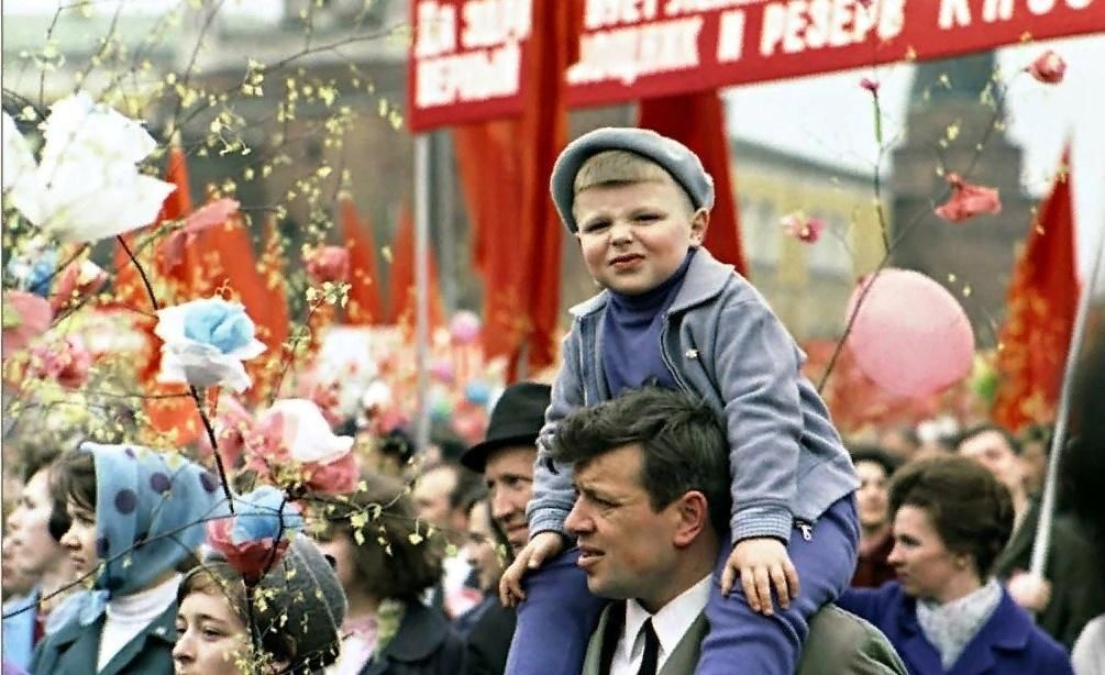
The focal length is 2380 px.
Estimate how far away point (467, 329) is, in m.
18.891
